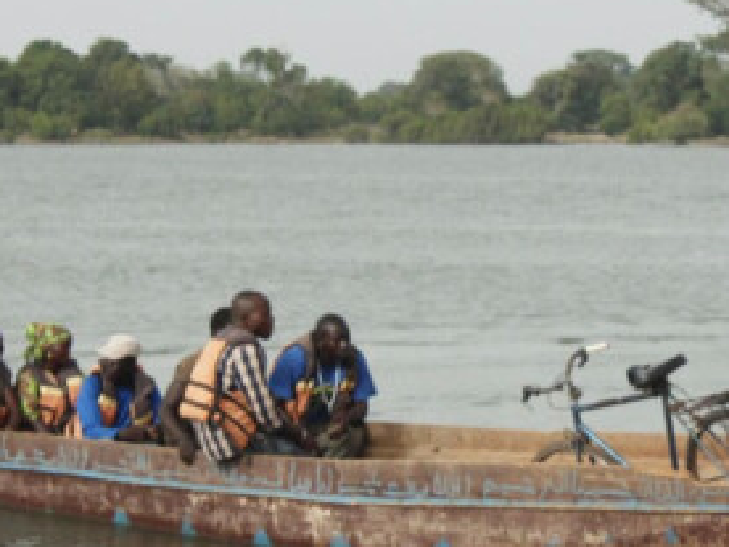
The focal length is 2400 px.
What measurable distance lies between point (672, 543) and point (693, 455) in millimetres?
547

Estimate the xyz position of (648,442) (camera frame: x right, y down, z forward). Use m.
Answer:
(1.58, 0.94, 13.34)

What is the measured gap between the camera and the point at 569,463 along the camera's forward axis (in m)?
12.5

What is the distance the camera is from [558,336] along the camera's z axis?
28.5m

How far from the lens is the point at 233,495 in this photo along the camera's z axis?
13.5m

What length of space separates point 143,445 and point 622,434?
2.85 meters

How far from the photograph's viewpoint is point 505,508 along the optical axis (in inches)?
484

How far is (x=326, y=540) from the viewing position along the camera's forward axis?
1315 cm

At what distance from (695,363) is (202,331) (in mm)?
6664

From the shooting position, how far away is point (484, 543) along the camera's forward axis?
40.7 feet

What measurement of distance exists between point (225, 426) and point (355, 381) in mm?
853

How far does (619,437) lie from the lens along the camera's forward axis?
43.9 feet

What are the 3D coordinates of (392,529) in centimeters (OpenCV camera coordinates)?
(15, 136, 1279)

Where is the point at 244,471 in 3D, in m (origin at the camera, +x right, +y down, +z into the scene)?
(-0.67, 1.10, 13.38)

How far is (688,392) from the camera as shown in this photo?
23.3 m

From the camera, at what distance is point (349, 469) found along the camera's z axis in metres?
12.9
